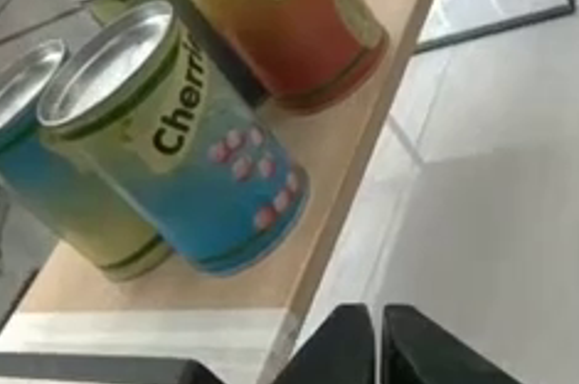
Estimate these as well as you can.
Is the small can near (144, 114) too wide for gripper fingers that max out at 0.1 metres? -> no
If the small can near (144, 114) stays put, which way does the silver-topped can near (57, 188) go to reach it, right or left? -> right
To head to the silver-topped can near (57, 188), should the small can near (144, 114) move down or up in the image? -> down
